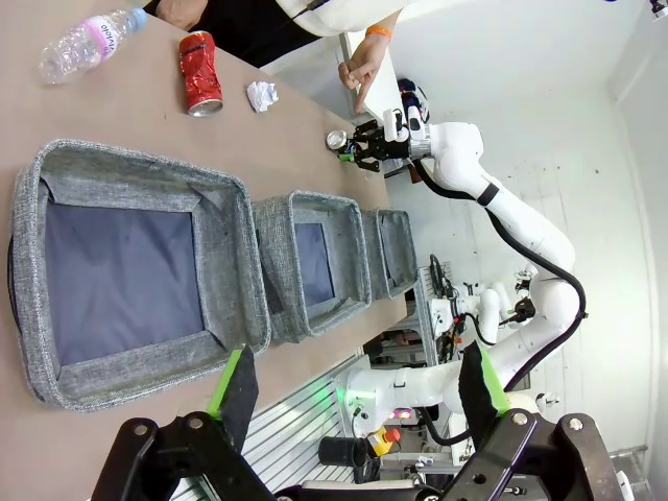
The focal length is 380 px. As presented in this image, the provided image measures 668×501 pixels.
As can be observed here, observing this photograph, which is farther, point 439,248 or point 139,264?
point 439,248

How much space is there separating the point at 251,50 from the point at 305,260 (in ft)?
1.595

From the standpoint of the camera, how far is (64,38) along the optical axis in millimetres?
281

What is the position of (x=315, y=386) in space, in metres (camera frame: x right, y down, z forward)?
(-0.061, 0.335, 0.933)

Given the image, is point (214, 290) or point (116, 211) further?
point (214, 290)

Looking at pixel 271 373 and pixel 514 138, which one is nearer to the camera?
pixel 271 373

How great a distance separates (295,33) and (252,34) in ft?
0.316

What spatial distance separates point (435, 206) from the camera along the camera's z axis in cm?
375.5

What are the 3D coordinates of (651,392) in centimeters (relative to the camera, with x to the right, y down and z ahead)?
(313.5, 136.9, 266.6)

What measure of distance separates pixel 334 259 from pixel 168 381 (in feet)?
1.644

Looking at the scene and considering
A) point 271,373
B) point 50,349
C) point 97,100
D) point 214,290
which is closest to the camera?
point 50,349

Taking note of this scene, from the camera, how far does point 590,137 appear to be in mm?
2896

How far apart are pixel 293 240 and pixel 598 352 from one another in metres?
3.678

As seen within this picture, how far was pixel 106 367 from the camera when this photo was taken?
1.059 feet

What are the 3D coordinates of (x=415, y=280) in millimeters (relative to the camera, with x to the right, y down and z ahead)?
(229, 71, 1117)

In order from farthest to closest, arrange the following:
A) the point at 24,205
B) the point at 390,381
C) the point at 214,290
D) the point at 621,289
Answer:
the point at 621,289, the point at 390,381, the point at 214,290, the point at 24,205

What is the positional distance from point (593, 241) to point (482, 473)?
12.297ft

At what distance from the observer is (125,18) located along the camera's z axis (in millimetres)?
338

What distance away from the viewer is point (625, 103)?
2.472 meters

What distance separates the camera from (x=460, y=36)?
2.149 m

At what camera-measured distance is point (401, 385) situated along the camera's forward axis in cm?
98.5

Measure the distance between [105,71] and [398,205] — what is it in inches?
146.30

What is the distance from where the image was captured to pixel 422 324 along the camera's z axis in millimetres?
2052
